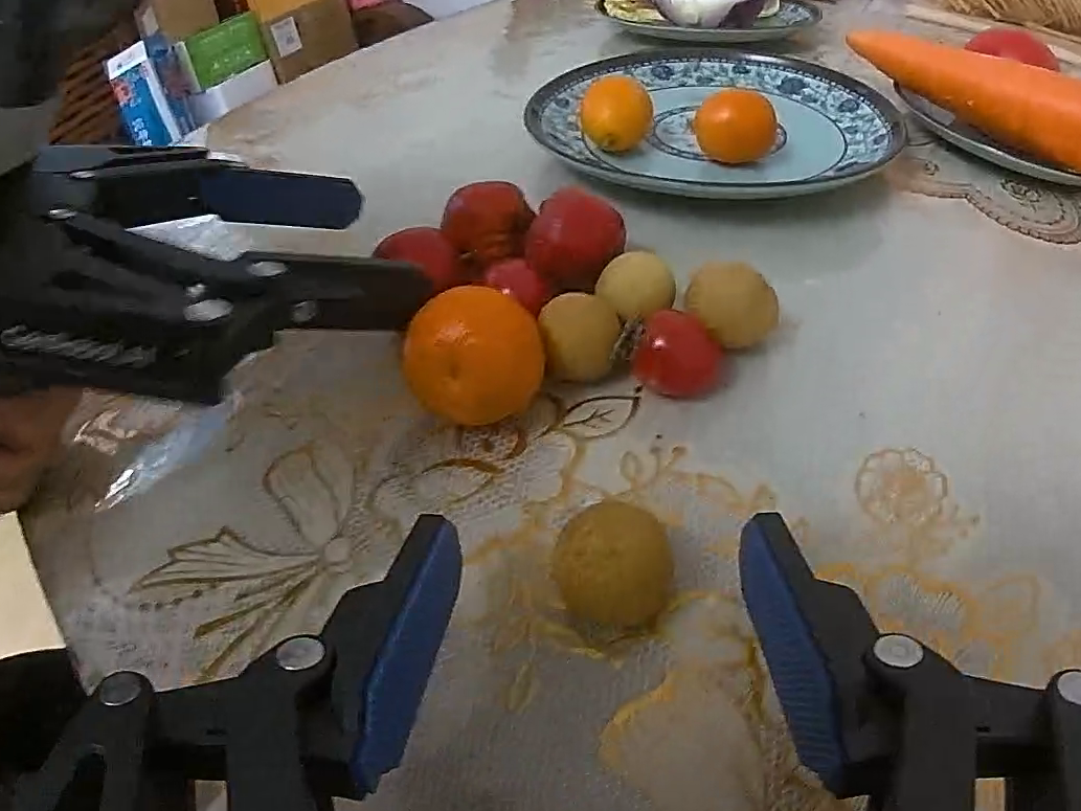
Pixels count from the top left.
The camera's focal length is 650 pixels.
Query: If someone pokes the left side of the orange seen at 471,345 from the camera's perspective, does it slide closer or farther with respect to the carrot?
1. farther
2. closer
Result: 2. closer
Query: Filling the blank in 'the carrot is to the ___ of the small yellow-brown fruit seen at 610,567', which word makes it false, right or left?
1. left
2. right
Result: 1. left
Query: If the tomato seen at 680,360 and the orange seen at 471,345 swapped places, on which side of the tomato seen at 680,360 would the orange seen at 471,345 then be in the image, left or right?
1. left
2. right
Result: 2. right
Query: In the OpenGL convention, where the camera looks down the negative z axis, which object has a z value nearer to zero, the carrot or the small yellow-brown fruit seen at 610,567?
1. the small yellow-brown fruit
2. the carrot
Result: 1. the small yellow-brown fruit
Query: If an ultrasonic sensor beside the lens pinged both, which echo would return last: the small yellow-brown fruit seen at 610,567 or the carrot?
1. the carrot
2. the small yellow-brown fruit
Result: 1. the carrot
